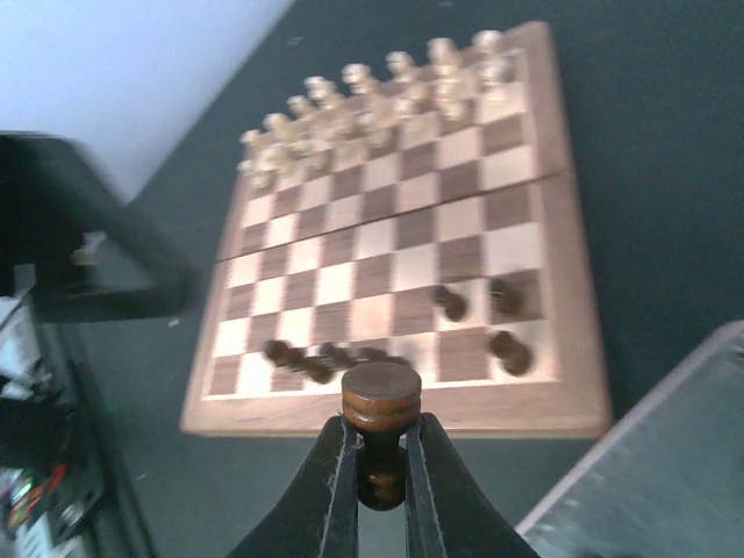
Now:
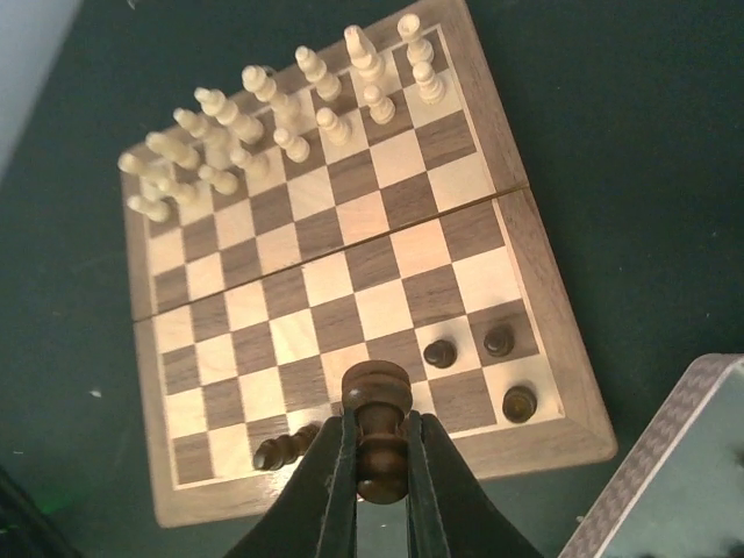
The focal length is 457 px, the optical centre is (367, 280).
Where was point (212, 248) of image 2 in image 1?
[293, 209]
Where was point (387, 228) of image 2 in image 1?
[435, 201]
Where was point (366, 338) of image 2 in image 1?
[395, 290]
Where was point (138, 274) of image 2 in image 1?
[233, 225]
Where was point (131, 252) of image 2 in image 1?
[234, 209]
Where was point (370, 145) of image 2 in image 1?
[441, 137]
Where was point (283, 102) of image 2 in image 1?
[377, 99]
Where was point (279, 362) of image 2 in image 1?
[317, 303]
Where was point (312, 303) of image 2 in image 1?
[357, 258]
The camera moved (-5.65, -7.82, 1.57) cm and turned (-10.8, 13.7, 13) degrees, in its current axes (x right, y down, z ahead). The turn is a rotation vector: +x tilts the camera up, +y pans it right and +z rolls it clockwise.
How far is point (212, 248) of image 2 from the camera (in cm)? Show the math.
In image 1: (293, 209)
Lens distortion: small
Corrected for the turn = (293, 209) rotated by (10.8, -13.7, -13) degrees = (141, 143)
Disparity in y = 143 - 248 = -105 px
Pixels from centre = 143 - 280 = -137 px
Depth = (focal length · move down - pixels from centre · move ahead) / disparity = (457 · (-7.82) - (-137) · 1.57) / (-105) = (-3573.74 - (-215.09)) / (-105) = -3358.65 / (-105) = 32.0 cm
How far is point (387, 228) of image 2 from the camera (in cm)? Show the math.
In image 1: (435, 201)
Lens distortion: small
Corrected for the turn = (435, 201) rotated by (10.8, -13.7, -13) degrees = (296, 107)
Disparity in y = 107 - 228 = -121 px
Pixels from centre = 107 - 280 = -173 px
Depth = (focal length · move down - pixels from centre · move ahead) / disparity = (457 · (-7.82) - (-173) · 1.57) / (-121) = (-3573.74 - (-271.61)) / (-121) = -3302.13 / (-121) = 27.3 cm
